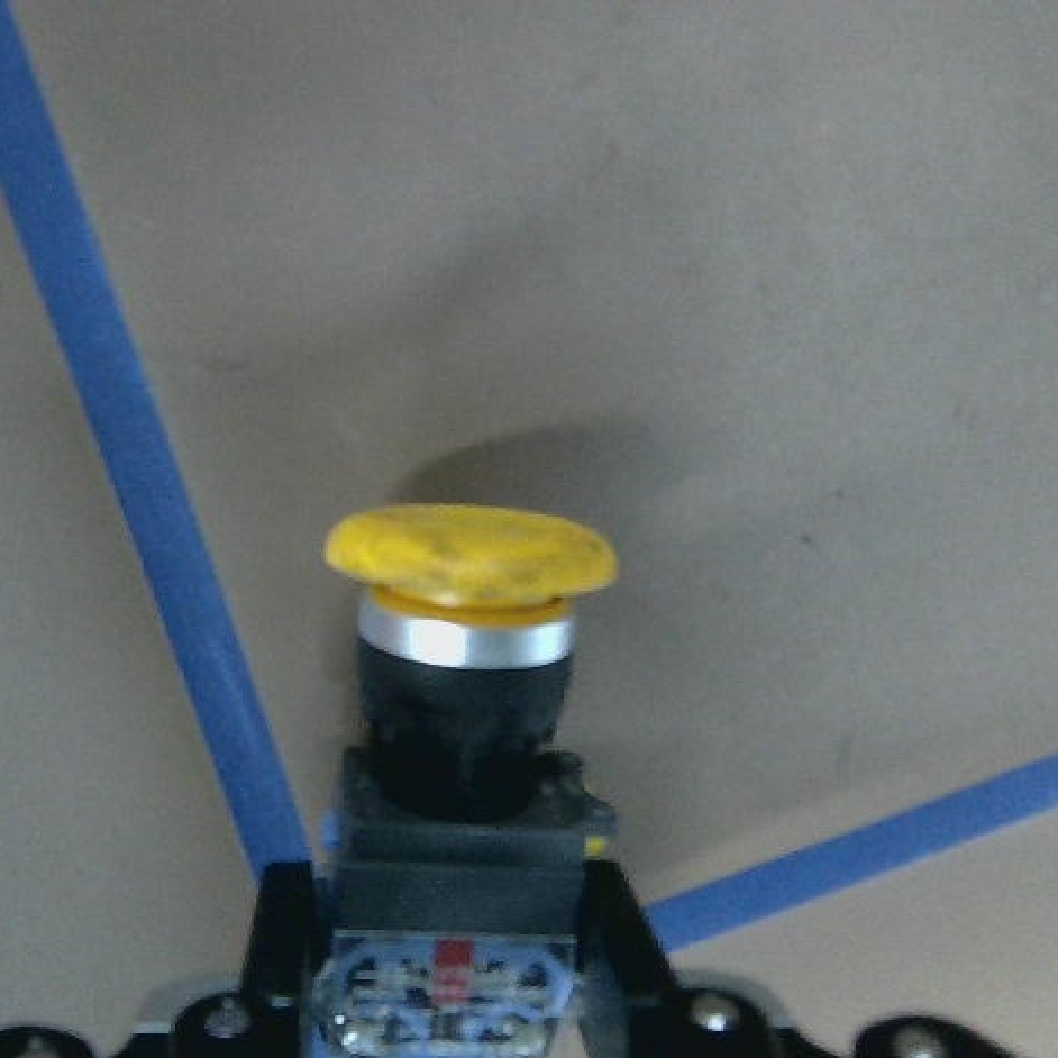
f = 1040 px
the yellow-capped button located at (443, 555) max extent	4 cm.
